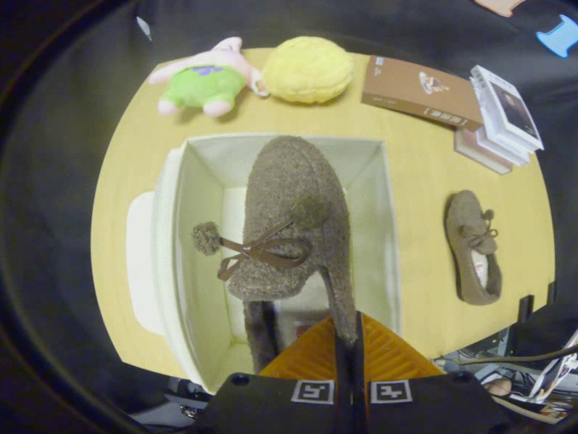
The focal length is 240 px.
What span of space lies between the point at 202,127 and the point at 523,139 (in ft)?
2.204

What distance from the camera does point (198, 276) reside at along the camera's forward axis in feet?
0.782

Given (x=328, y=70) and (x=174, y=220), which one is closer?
(x=174, y=220)

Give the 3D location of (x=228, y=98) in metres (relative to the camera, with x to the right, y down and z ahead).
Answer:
(-0.116, -0.221, 0.343)

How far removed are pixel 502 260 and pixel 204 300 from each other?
560 millimetres

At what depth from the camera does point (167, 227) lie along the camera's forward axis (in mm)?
191

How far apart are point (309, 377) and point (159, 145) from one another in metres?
0.453

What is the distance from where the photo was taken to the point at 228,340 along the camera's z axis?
28.7 centimetres

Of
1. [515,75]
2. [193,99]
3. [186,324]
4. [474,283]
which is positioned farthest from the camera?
[515,75]

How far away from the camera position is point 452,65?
50.0 cm

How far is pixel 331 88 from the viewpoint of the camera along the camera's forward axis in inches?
13.58

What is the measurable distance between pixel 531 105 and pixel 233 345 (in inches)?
50.90

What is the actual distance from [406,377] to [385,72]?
1.837 ft

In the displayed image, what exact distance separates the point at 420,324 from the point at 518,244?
34.6cm

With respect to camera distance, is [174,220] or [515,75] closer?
[174,220]

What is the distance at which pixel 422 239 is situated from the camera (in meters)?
0.356

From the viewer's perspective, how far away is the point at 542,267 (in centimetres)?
34.7

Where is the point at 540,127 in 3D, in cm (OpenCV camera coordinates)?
(108.9, -52.2, 53.7)

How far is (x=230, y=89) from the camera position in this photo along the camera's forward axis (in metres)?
0.340

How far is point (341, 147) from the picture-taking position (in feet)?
0.732

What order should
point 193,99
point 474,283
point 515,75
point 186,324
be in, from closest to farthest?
1. point 186,324
2. point 474,283
3. point 193,99
4. point 515,75

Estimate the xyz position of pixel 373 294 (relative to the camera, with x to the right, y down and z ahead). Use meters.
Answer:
(0.089, 0.097, 0.234)

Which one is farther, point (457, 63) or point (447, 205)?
point (457, 63)
